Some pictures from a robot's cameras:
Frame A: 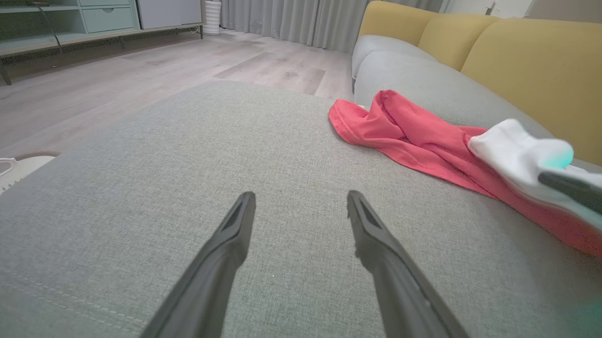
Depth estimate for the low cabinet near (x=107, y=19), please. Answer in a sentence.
From the lens, the low cabinet near (x=107, y=19) is about 1.52 meters away.
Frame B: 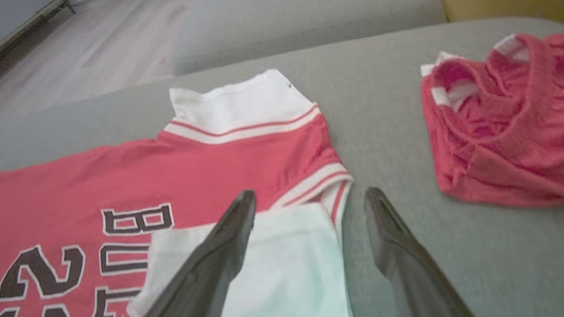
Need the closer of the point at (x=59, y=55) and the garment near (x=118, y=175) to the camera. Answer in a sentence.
In the depth comparison of the point at (x=59, y=55) and the garment near (x=118, y=175), the closer one is the garment near (x=118, y=175).
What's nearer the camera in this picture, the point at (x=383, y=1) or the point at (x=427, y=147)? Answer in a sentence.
Of the point at (x=383, y=1) and the point at (x=427, y=147), nearest the camera position is the point at (x=427, y=147).
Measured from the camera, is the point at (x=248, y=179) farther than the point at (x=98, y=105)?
no
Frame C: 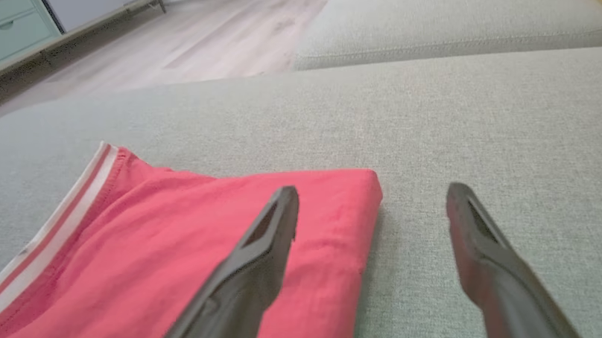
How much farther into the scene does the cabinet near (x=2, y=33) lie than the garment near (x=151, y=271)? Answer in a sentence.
Subtracting the depth of the garment near (x=151, y=271) from that of the cabinet near (x=2, y=33) gives 1.77 meters.
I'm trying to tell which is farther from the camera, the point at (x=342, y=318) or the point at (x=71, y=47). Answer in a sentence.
For the point at (x=342, y=318) versus the point at (x=71, y=47), the deeper object is the point at (x=71, y=47).
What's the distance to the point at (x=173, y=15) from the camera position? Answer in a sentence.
The z-distance from the camera to the point at (x=173, y=15) is 2.89 meters.
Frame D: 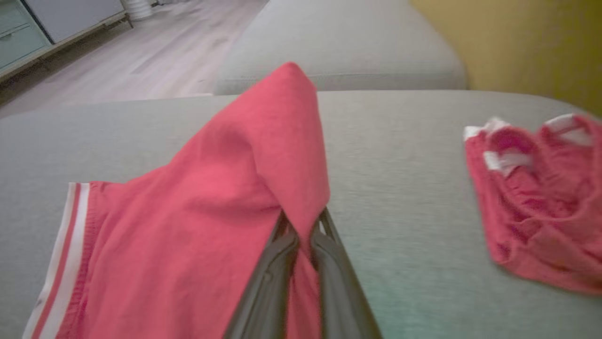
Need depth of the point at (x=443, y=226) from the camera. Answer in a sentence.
The point at (x=443, y=226) appears at a camera distance of 0.17 meters.
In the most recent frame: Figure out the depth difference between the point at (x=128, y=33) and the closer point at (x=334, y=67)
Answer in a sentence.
Relative to the point at (x=334, y=67), the point at (x=128, y=33) is further back by 1.71 meters.
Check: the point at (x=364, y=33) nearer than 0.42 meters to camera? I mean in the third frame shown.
no
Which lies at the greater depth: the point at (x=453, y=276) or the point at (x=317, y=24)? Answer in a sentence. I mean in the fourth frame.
Comparing the point at (x=453, y=276) with the point at (x=317, y=24), the object at greater depth is the point at (x=317, y=24).
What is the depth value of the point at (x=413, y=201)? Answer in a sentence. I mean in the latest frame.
The picture puts the point at (x=413, y=201) at a depth of 0.18 meters.
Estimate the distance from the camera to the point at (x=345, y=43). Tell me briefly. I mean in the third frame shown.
The depth at the point at (x=345, y=43) is 0.60 meters.
